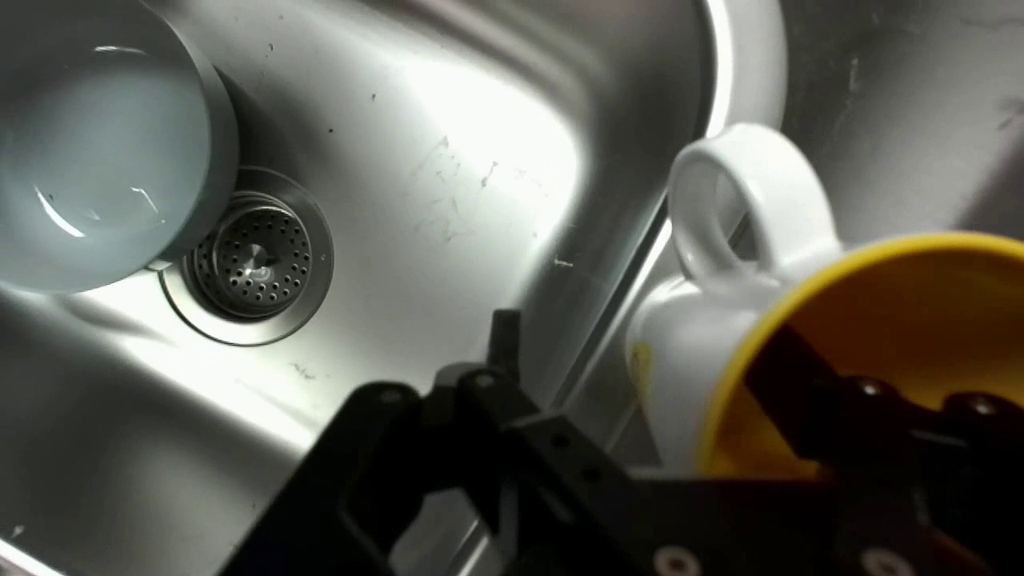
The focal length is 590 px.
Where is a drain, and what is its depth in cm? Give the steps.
Location: (246, 286)
Edges: (205, 334), (311, 198)
Size in pixels = sqrt((311 - 205)^2 + (334 - 198)^2) = 172 px
Actual size ≈ 11.7 cm
Distance from the camera = focal length * actual size / size in pixels = 590 * 11.7 / 172 = 40.1 cm
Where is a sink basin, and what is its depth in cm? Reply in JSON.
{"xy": [478, 125], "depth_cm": 37.6}
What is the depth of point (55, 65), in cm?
37.3
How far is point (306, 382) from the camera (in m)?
0.39
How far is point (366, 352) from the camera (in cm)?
39.1
